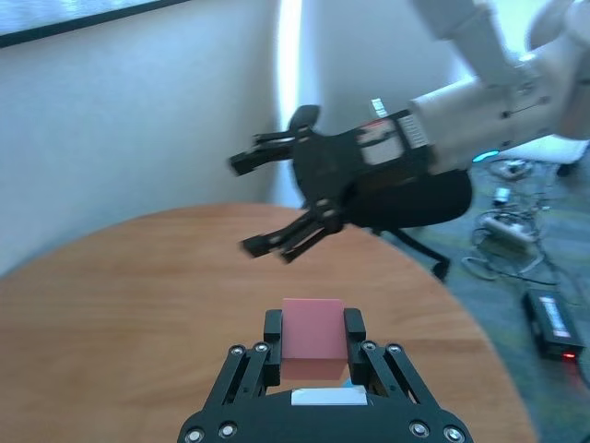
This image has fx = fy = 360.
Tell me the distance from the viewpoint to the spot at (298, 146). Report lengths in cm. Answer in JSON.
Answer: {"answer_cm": 27.9}
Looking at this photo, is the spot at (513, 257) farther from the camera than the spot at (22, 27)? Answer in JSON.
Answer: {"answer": true}
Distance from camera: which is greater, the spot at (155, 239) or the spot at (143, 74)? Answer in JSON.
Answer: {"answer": "spot at (143, 74)"}
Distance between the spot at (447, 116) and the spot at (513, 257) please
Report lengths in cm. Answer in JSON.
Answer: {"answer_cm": 147.2}
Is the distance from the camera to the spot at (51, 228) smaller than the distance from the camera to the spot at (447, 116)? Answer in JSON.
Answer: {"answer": false}
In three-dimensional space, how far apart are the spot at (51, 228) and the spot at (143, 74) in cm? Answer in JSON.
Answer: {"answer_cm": 30.8}
